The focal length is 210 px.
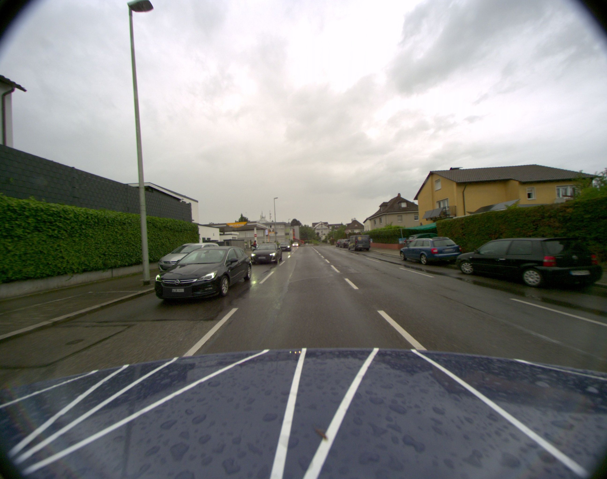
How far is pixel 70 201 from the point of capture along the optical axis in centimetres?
848

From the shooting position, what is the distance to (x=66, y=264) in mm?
7643

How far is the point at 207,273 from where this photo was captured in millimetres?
5867

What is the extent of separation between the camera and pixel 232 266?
6.80 m

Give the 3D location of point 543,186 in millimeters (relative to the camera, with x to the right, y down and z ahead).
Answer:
(24297, -5673, 21645)

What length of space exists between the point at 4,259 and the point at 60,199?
3077 mm

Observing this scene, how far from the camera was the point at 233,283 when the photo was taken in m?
6.78

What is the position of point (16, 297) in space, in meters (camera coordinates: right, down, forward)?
(-8.88, 1.72, 6.56)

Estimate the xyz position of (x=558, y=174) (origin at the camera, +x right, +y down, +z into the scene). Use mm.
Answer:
(26627, -7030, 22339)

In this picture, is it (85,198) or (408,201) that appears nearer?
(85,198)

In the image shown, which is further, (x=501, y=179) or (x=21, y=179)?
(x=501, y=179)

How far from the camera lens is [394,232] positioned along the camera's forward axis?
23.7m

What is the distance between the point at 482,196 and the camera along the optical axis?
2314cm

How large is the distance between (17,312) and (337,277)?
9502mm

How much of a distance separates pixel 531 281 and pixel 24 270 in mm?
14950

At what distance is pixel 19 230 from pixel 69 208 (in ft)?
7.29

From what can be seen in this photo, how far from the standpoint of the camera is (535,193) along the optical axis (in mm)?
21713

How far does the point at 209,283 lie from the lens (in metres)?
5.71

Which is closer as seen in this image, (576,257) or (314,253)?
(576,257)

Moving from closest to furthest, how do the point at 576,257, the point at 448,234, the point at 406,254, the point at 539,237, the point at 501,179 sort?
the point at 576,257, the point at 539,237, the point at 406,254, the point at 448,234, the point at 501,179

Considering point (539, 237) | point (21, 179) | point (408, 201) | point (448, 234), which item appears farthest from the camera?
point (408, 201)

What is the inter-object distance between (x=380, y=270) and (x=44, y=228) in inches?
527

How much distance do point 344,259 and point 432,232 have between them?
41.6 feet
